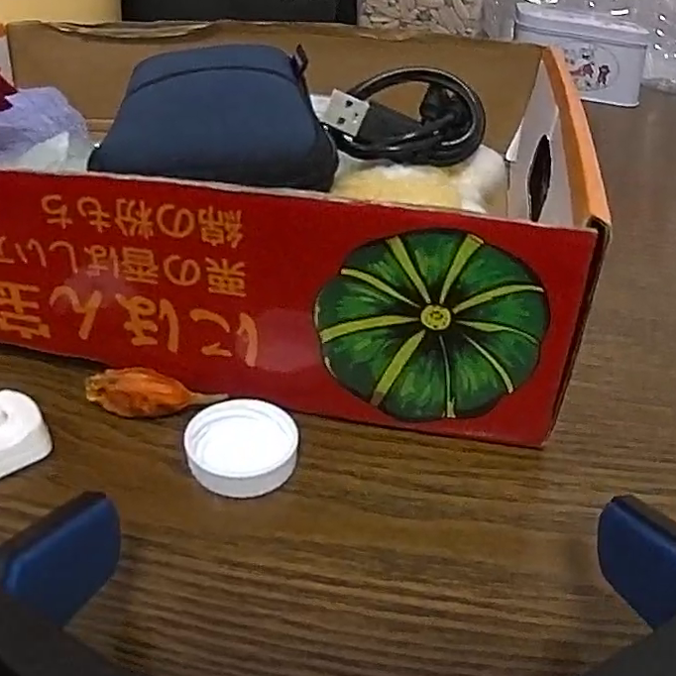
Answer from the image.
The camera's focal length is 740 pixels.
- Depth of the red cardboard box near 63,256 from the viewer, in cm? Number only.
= 19.5
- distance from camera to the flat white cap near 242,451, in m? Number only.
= 0.187
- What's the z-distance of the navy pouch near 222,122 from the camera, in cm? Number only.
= 20.5
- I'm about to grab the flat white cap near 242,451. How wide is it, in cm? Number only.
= 3.0
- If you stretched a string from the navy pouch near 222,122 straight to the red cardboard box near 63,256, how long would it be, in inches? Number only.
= 2.3
